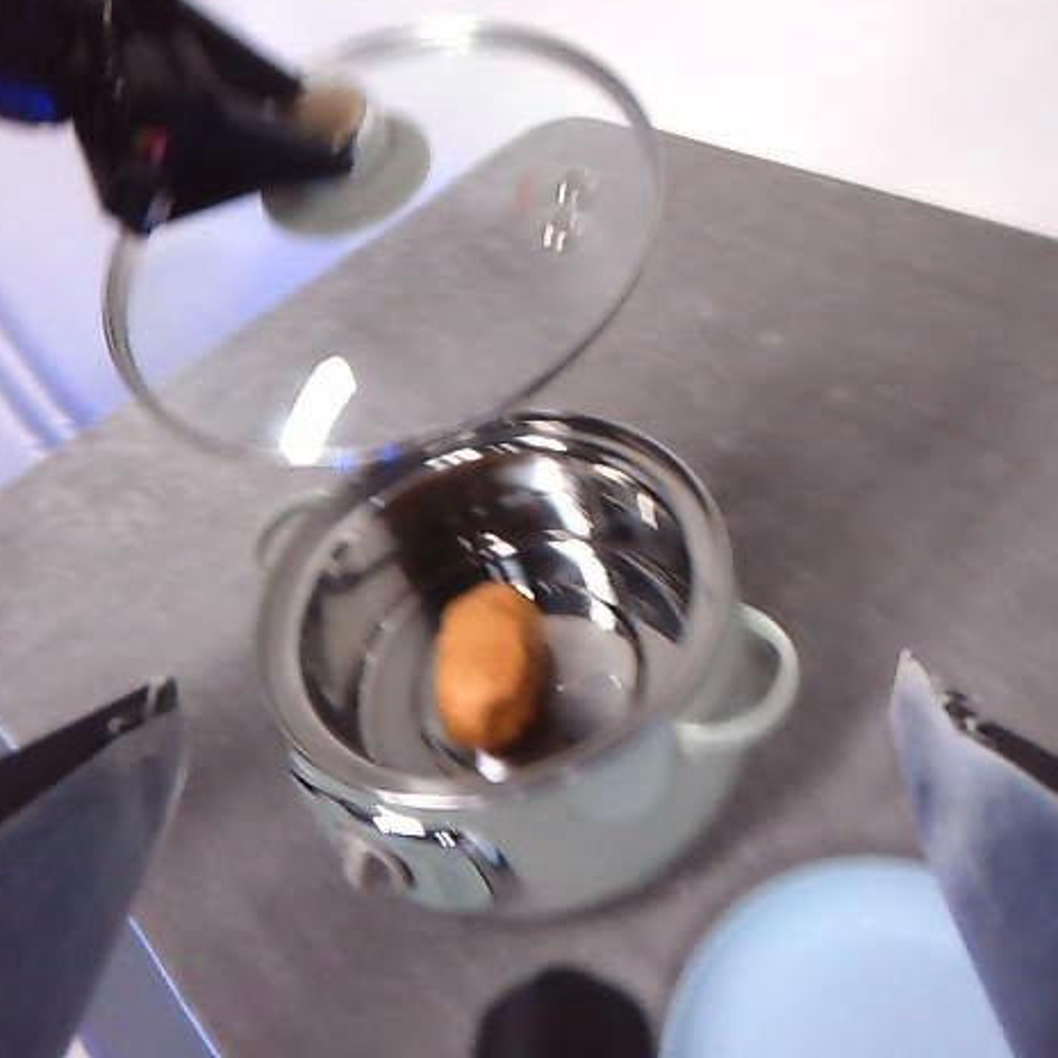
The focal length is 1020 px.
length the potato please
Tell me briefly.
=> Approximately 8.9 centimeters.
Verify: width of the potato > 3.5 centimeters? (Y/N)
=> Y
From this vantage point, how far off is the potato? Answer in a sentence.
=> It's 50.5 centimeters away.
